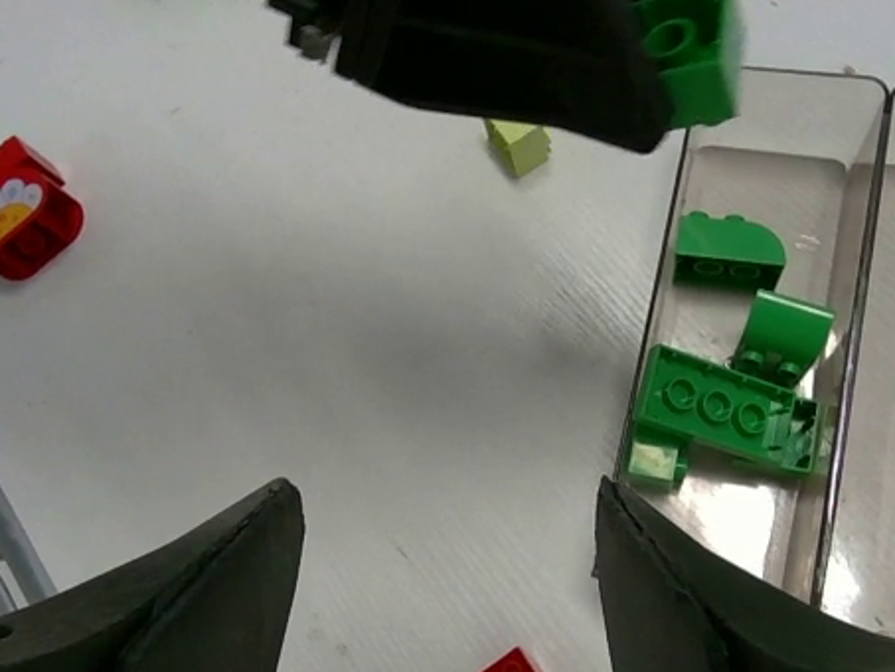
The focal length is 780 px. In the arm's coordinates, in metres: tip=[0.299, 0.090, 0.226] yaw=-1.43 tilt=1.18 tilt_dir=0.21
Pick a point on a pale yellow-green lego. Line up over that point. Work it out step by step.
Pale yellow-green lego: pixel (522, 145)
Where the gripper would land: (546, 583)
Offset right in the picture ≈ -0.006 m
Offset up in the picture ≈ 0.210 m
Picture right, in the arm's axes = (cos(yaw), sin(yaw)) = (cos(-1.43), sin(-1.43)) = (0.140, -0.990)
Picture up, in the arm's axes = (-sin(yaw), cos(yaw)) = (0.990, 0.140)
Move = offset right × picture right + offset up × picture up = -0.006 × (0.140, -0.990) + 0.210 × (0.990, 0.140) = (0.207, 0.035) m
Goal = tip + move = (0.299, 0.090) + (0.207, 0.035) = (0.506, 0.125) m
Distance to move = √(0.207² + 0.035²) = 0.210 m
Lined up already (within 0.02 m)? 0.210 ≥ 0.02, so no
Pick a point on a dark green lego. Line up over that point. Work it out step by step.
Dark green lego: pixel (692, 24)
Where the gripper would land: (546, 583)
Offset right in the picture ≈ 0.057 m
Offset up in the picture ≈ 0.126 m
Picture right, in the arm's axes = (cos(yaw), sin(yaw)) = (cos(-1.43), sin(-1.43)) = (0.140, -0.990)
Picture up, in the arm's axes = (-sin(yaw), cos(yaw)) = (0.990, 0.140)
Move = offset right × picture right + offset up × picture up = 0.057 × (0.140, -0.990) + 0.126 × (0.990, 0.140) = (0.133, -0.039) m
Goal = tip + move = (0.299, 0.090) + (0.133, -0.039) = (0.432, 0.051) m
Distance to move = √(0.133² + (-0.039)²) = 0.139 m
Lined up already (within 0.02 m)? 0.139 ≥ 0.02, so no
